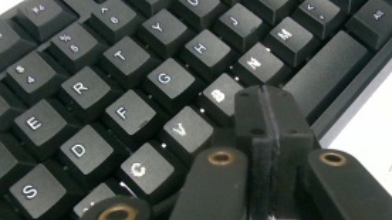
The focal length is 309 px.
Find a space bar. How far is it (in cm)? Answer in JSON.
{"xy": [326, 63], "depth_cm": 12.0}
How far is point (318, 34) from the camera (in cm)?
12.5
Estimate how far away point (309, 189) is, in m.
0.07
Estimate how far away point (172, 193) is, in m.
0.10
